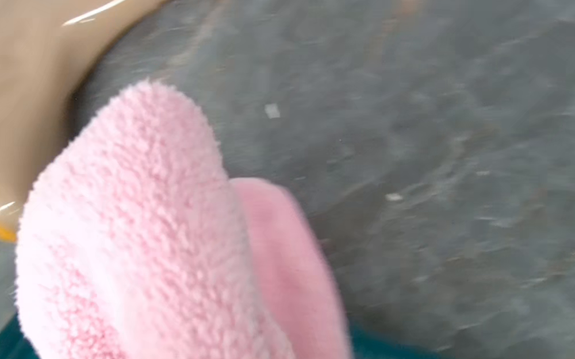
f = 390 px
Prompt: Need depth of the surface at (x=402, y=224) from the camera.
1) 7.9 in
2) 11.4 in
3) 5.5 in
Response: 1

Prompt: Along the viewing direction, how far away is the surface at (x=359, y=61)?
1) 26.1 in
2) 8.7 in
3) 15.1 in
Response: 2

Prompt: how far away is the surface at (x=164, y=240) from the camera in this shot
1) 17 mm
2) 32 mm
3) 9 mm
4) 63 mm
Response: 4

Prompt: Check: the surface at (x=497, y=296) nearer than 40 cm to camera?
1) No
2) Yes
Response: 2

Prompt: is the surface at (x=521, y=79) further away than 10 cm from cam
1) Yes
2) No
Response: 1

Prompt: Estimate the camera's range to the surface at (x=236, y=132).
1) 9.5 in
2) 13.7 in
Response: 1

